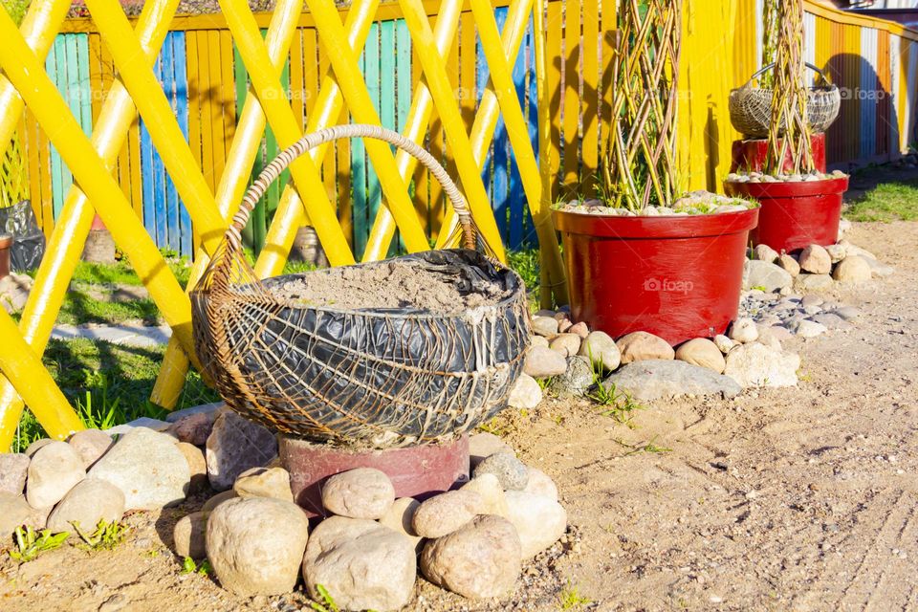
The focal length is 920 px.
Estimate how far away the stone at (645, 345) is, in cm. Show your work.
Edges: (619, 349), (670, 345)
Real size: about 22.6 cm
Size in the image = sqrt((670 - 619)^2 + (349 - 345)^2) = 51 px
Depth = focal length * real size / size in the image = 920 * 22.6 / 51 = 407.7 cm
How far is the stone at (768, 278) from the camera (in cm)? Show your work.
Edges: (743, 273), (793, 281)
Real size: about 30.9 cm
Size in the image = sqrt((793 - 743)^2 + (281 - 273)^2) = 51 px
Depth = focal length * real size / size in the image = 920 * 30.9 / 51 = 557.4 cm
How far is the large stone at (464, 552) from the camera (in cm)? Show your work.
Edges: (419, 557), (522, 557)
Real size: about 24.4 cm
Size in the image = 522 - 419 = 103 px
Depth = focal length * real size / size in the image = 920 * 24.4 / 103 = 217.9 cm
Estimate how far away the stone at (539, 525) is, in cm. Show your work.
Edges: (525, 490), (525, 560)
Real size: about 18.6 cm
Size in the image = 560 - 490 = 70 px
Depth = focal length * real size / size in the image = 920 * 18.6 / 70 = 244.5 cm
